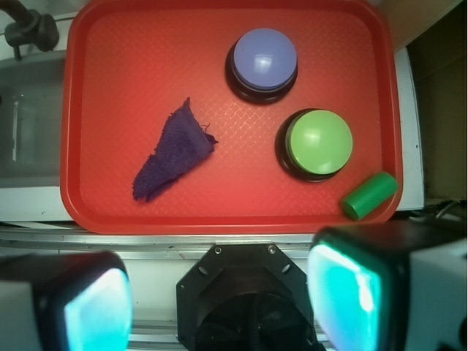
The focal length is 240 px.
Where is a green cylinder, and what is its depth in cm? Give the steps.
Location: (370, 194)
Endpoints: (345, 214), (394, 177)
Size in the image = sqrt((394 - 345)^2 + (214 - 177)^2) = 61 px
Real size: about 7.2 cm
Depth = focal length * real size / size in the image = 240 * 7.2 / 61 = 28.3 cm
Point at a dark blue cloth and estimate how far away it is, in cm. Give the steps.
Location: (172, 152)
Endpoints: (132, 193), (199, 126)
Size in the image = sqrt((199 - 132)^2 + (193 - 126)^2) = 95 px
Real size: about 11.3 cm
Depth = focal length * real size / size in the image = 240 * 11.3 / 95 = 28.5 cm
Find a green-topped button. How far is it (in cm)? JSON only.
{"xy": [316, 143], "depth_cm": 26.0}
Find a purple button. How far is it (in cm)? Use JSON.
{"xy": [263, 61], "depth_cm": 26.4}
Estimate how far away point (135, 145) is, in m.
0.292
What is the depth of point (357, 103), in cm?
30.0
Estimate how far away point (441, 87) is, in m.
0.280
